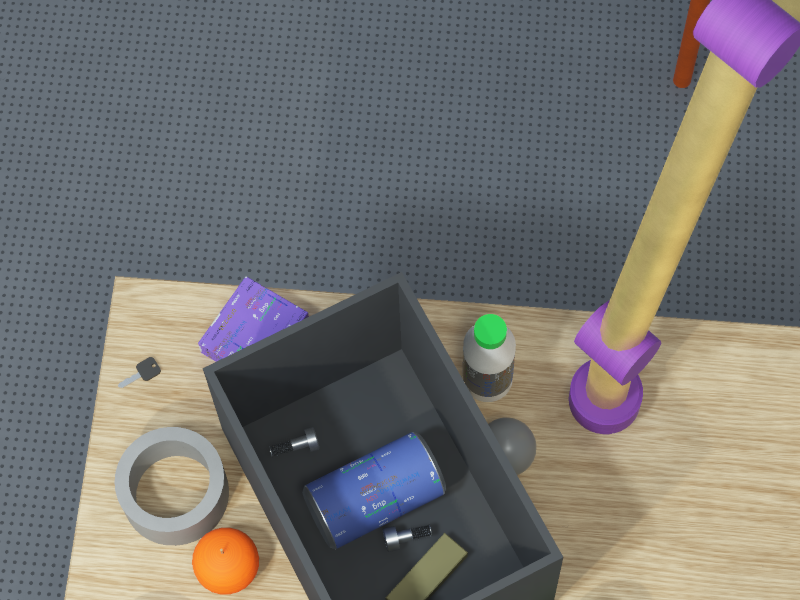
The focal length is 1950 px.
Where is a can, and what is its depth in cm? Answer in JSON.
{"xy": [374, 490], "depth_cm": 179.8}
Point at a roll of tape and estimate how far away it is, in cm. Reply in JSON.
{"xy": [159, 450], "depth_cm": 186.2}
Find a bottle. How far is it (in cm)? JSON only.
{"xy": [488, 358], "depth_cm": 180.8}
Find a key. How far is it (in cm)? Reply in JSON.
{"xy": [143, 372], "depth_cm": 191.7}
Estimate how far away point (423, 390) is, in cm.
190.4
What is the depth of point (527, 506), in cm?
168.3
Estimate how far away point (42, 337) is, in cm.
292.6
